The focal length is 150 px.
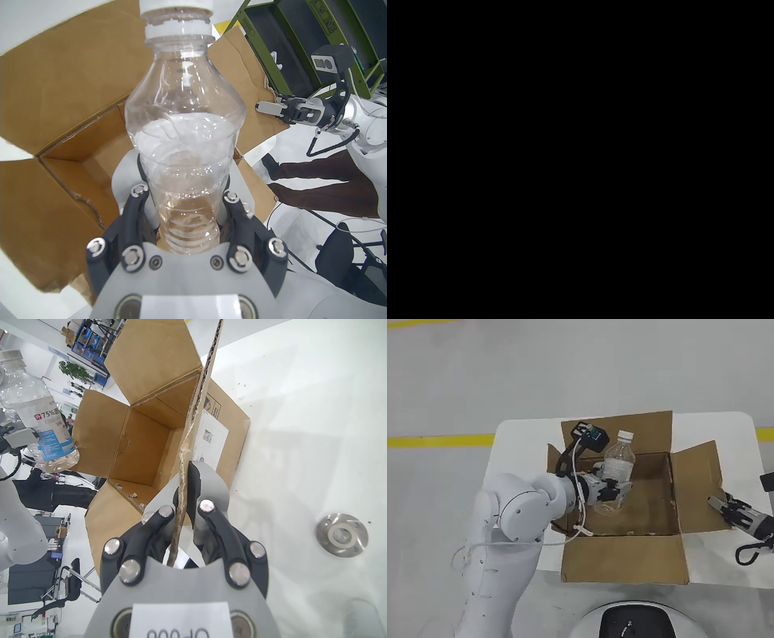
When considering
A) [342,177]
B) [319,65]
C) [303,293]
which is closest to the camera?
[319,65]

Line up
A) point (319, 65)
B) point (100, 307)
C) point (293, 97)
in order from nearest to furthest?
point (100, 307), point (319, 65), point (293, 97)

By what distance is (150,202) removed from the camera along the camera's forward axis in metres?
0.096

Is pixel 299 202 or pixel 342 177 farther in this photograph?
pixel 299 202

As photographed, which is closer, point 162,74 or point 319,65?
point 162,74

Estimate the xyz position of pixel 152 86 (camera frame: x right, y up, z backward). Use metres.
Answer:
(-0.019, 0.039, -0.076)

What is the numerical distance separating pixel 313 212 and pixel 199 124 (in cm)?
183.3

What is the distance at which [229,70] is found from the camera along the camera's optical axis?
27.5 centimetres

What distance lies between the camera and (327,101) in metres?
0.265

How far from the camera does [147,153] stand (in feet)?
0.277

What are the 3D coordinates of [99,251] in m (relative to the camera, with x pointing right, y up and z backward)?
(-0.043, -0.044, -0.066)

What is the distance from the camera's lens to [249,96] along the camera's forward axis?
0.289m

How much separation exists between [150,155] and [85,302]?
1.729ft

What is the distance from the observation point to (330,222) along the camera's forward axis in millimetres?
1230

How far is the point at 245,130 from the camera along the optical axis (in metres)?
0.306

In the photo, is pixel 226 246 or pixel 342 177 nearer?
pixel 226 246

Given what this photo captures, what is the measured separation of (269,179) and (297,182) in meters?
0.314

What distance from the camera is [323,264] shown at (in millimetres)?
909

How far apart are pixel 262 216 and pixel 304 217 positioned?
1.685m

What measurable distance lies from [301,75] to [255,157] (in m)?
0.871

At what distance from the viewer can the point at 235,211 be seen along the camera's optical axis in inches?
3.27

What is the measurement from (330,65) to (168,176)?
33.1 centimetres

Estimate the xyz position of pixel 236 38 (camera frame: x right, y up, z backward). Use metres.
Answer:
(0.093, 0.234, -0.264)
